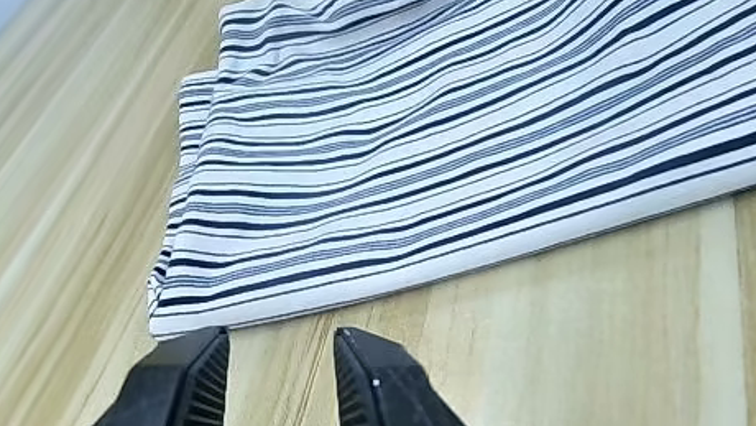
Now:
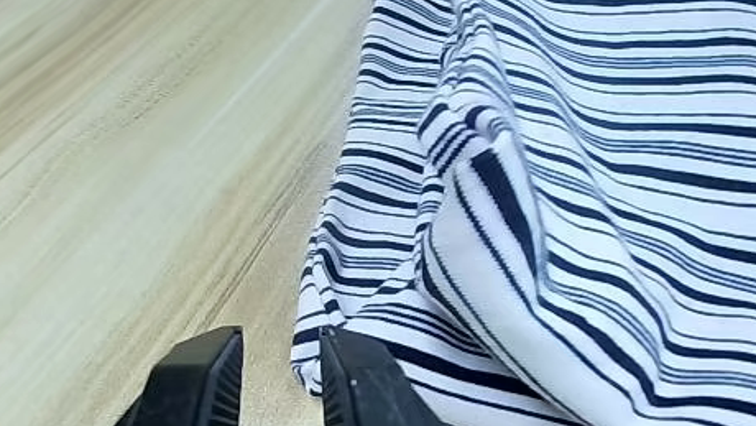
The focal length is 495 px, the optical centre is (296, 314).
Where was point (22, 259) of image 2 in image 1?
out of view
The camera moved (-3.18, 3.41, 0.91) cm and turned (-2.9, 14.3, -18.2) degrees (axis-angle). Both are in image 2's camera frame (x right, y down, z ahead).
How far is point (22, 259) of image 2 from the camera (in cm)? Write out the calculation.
Same point in image 1: out of view, so can't triangulate
Depth ≈ 17.8 cm
